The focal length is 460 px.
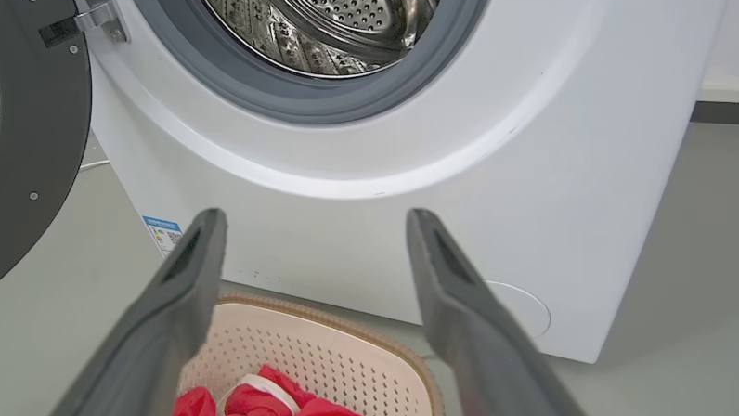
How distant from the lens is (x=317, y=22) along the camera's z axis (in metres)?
0.78

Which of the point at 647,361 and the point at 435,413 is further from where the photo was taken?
the point at 647,361

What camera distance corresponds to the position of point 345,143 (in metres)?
0.46

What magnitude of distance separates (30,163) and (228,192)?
0.694 ft

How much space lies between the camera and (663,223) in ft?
2.44

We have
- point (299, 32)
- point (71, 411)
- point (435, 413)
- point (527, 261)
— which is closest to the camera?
point (71, 411)

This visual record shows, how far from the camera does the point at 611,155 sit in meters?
0.37

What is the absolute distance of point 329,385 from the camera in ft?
1.78

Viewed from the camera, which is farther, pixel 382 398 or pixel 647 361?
pixel 647 361

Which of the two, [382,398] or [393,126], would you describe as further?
[382,398]

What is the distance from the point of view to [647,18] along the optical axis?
0.998ft

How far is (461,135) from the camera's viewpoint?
0.42 m

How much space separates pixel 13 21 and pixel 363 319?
20.54 inches

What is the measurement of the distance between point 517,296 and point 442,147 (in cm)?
19.0

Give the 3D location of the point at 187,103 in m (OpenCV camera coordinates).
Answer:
(-0.206, -0.118, 0.491)

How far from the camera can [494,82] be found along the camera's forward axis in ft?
1.25

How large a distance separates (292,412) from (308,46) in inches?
21.75

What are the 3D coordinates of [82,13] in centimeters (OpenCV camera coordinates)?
(-28.4, -19.4, 41.3)

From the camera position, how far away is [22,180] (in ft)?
1.35

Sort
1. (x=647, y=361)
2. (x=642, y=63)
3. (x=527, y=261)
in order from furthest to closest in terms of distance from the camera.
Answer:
(x=647, y=361) → (x=527, y=261) → (x=642, y=63)

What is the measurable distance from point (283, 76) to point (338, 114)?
8.5cm

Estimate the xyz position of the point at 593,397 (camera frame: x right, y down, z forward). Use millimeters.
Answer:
(251, 215, 554)

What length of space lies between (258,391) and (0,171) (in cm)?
35.9
